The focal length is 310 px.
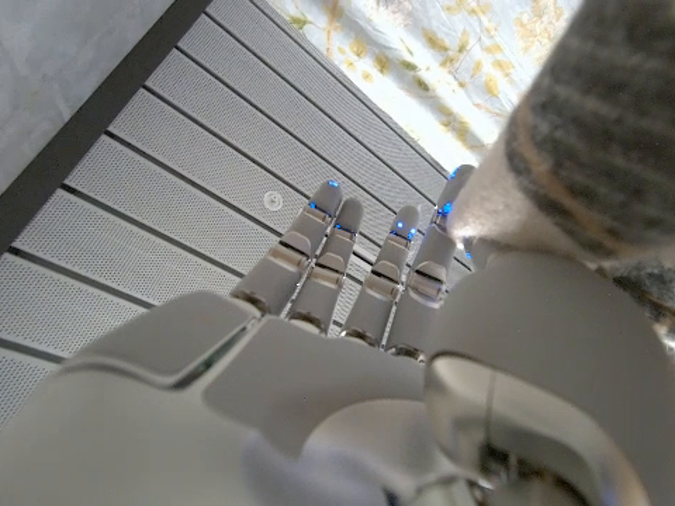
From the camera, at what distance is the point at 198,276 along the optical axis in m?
1.153

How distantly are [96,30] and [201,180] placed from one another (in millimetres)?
436

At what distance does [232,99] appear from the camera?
132.1 centimetres

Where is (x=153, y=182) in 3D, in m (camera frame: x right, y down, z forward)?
(-0.599, -0.217, 1.148)

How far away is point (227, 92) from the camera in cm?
131.6

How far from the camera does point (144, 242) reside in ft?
3.623

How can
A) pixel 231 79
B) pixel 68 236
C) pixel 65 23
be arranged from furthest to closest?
pixel 231 79 → pixel 68 236 → pixel 65 23

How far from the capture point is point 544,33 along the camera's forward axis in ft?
1.420

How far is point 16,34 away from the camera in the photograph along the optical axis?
0.757 m

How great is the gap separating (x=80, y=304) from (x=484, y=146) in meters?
1.162

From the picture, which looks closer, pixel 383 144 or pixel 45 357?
pixel 45 357

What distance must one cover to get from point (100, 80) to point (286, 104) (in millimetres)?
612

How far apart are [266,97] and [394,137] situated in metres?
0.673

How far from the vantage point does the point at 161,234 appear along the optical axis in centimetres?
112.9

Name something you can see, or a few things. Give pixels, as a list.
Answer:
- scarf [668, 155]

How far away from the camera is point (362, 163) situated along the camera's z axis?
61.05 inches

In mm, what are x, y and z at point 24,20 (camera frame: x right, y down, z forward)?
(-633, -441, 758)

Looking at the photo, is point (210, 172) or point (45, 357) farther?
point (210, 172)
